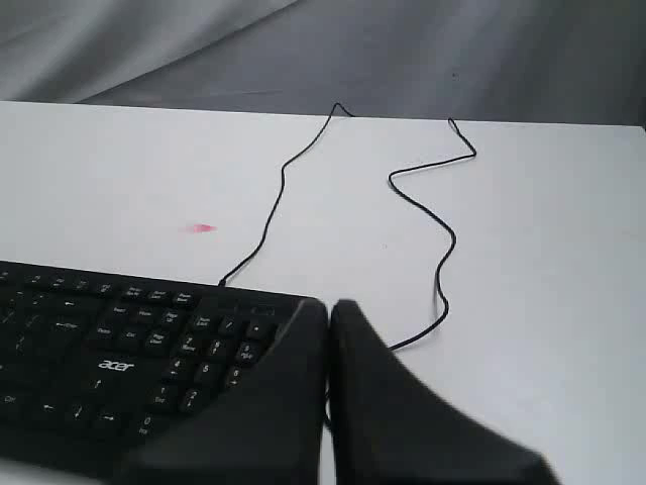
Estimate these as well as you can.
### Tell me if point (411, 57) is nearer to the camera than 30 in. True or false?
False

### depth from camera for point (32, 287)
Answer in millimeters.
The camera is 371 mm from point (32, 287).

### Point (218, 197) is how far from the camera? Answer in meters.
Somewhere near 0.525 m.

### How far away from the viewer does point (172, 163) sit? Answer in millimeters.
Roughly 595 mm.

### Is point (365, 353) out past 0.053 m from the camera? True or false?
True

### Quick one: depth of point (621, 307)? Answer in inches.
15.0 in.

